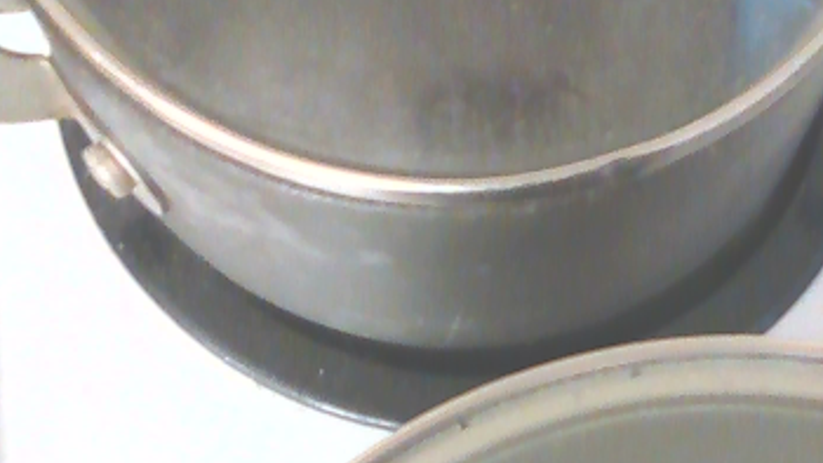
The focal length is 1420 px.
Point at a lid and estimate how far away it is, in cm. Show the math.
Location: (415, 34)
Edges: (67, 35), (814, 35)
Size in the image = 814 - 67 = 747 px
Physical size ~ 12.5 cm
Depth = focal length * physical size / size in the image = 1420 * 12.5 / 747 = 23.8 cm
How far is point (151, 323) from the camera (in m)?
0.32
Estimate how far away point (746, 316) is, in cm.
32.9
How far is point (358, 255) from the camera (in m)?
0.25
